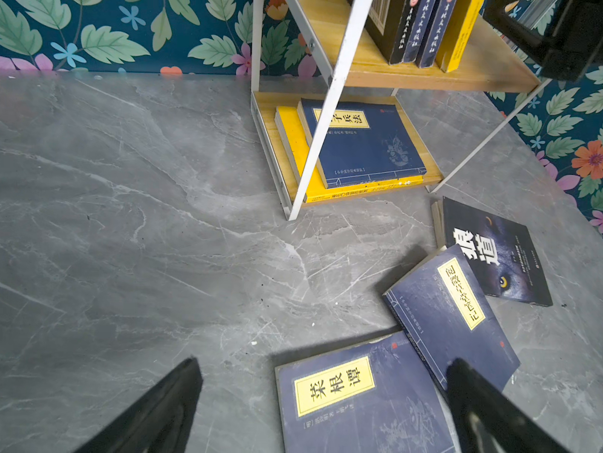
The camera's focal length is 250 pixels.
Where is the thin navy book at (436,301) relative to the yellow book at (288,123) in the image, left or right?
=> right
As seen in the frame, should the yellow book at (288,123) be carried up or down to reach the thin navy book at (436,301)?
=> down
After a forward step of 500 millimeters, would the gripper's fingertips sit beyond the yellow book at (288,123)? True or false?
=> true
